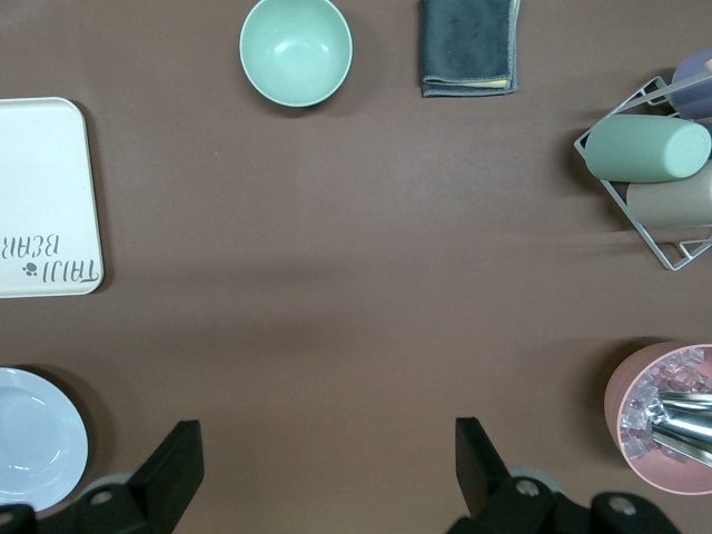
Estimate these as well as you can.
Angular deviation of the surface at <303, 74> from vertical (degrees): 85 deg
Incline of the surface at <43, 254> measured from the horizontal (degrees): 1 deg
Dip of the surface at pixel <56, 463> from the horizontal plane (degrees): 18 deg
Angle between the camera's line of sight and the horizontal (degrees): 83 deg
